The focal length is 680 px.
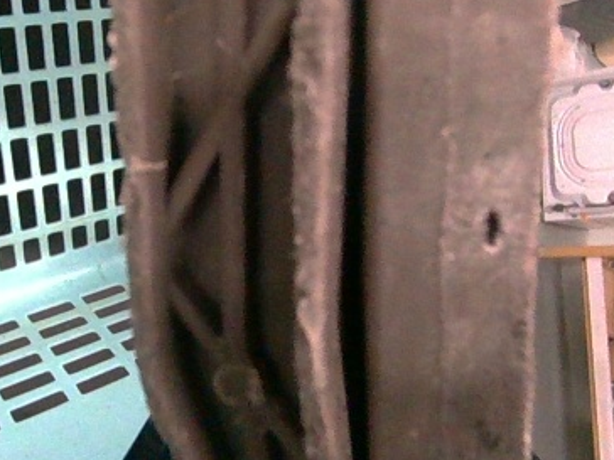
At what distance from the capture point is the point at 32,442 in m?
0.261

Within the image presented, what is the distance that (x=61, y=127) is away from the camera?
318 mm

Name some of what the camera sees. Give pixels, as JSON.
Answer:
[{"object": "paired handles", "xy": [442, 96]}]

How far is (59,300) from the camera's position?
1.106ft

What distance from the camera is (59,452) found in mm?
257

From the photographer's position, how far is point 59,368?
29.6 cm

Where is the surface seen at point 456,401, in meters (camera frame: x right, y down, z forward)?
(0.011, 0.013, 0.052)

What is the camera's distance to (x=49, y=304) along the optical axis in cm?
33.4

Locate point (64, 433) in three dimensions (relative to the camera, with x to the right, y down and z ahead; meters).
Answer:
(-0.096, 0.081, 0.264)

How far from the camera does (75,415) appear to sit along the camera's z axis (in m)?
0.273

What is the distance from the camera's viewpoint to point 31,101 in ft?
0.996
